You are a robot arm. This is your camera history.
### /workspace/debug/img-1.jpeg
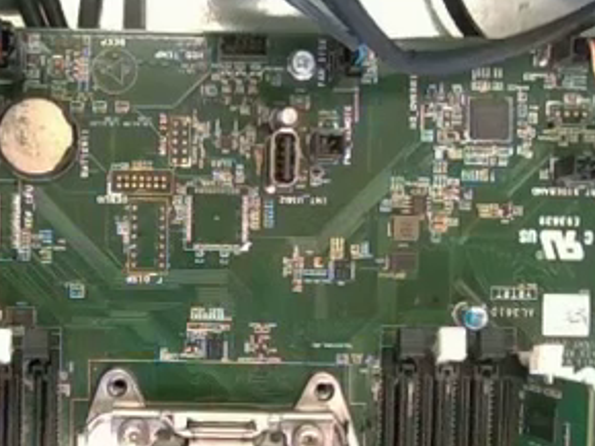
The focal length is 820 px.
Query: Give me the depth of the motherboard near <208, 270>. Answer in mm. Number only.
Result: 219
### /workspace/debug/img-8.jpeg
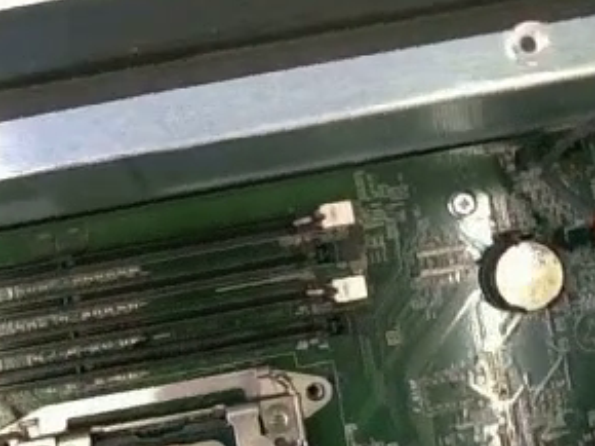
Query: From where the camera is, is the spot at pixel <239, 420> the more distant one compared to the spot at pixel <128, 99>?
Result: Yep
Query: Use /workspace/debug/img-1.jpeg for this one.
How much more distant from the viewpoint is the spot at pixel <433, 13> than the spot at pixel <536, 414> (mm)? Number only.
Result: 34
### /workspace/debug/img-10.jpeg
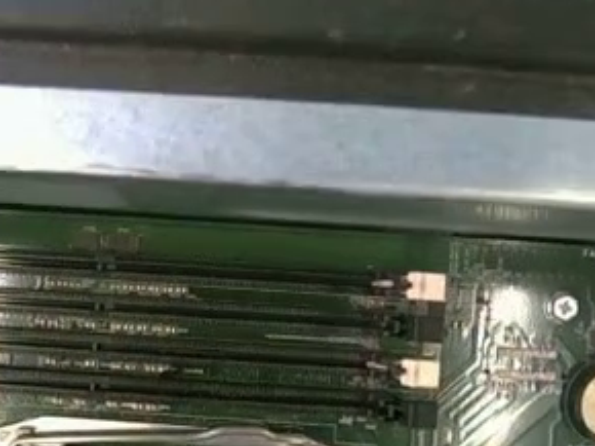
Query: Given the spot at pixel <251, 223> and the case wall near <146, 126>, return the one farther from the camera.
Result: spot at pixel <251, 223>
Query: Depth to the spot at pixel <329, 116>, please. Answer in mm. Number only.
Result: 63
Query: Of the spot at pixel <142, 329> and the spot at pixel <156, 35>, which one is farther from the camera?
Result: spot at pixel <142, 329>
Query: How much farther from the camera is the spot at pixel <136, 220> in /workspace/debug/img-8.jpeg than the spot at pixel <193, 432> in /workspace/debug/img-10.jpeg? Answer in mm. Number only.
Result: 32
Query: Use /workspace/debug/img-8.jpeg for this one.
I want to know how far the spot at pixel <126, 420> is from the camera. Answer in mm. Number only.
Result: 229
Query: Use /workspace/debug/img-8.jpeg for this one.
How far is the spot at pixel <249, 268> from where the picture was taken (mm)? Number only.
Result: 237
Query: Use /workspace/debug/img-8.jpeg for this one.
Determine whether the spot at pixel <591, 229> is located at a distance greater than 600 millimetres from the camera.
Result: Nope
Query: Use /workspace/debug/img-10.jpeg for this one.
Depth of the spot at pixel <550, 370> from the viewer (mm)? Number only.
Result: 218
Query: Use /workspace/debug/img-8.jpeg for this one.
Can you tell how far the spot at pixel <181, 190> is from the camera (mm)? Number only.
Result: 228
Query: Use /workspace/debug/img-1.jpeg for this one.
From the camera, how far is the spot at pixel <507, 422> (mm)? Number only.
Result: 223
